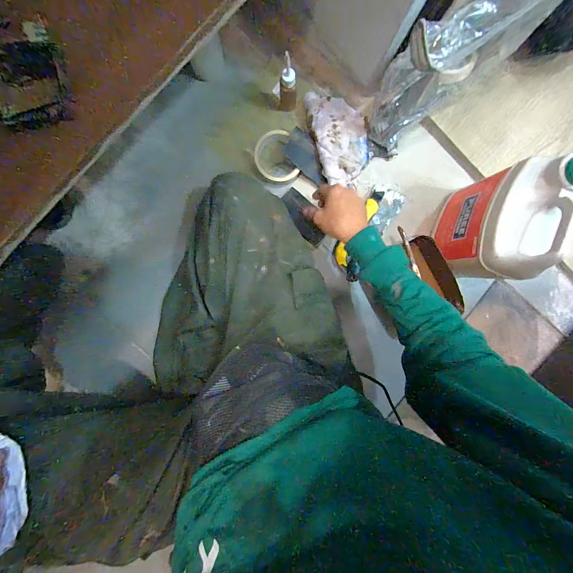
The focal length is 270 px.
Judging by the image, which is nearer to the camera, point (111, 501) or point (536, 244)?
point (111, 501)

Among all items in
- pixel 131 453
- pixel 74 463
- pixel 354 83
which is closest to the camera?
pixel 74 463

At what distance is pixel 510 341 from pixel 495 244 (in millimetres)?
331

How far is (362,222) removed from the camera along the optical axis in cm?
43.6

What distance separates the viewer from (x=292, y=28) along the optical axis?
499 millimetres

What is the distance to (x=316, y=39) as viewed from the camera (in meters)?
0.50

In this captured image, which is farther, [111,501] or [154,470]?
[154,470]

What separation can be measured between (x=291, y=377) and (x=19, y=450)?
305 mm

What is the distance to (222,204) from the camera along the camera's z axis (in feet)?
1.43

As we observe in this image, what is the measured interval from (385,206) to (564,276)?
437 mm

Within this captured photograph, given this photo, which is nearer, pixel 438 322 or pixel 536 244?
pixel 438 322

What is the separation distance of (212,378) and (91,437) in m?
0.16

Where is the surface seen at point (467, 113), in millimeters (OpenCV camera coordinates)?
(369, -352, 549)

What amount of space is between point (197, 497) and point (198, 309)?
0.26 m

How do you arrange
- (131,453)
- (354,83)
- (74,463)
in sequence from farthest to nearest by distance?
(354,83) > (131,453) > (74,463)

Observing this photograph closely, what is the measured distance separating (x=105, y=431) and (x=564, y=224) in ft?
2.15

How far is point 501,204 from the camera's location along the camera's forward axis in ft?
1.31

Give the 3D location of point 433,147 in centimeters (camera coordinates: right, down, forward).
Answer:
(30.4, -28.6, 56.1)

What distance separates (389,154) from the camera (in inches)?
21.90

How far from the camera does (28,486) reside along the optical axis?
28.3 cm

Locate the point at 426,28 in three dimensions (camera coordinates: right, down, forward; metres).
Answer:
(0.174, -0.319, 0.336)

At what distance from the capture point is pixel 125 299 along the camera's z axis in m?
0.55

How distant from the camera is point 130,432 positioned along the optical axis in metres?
0.39
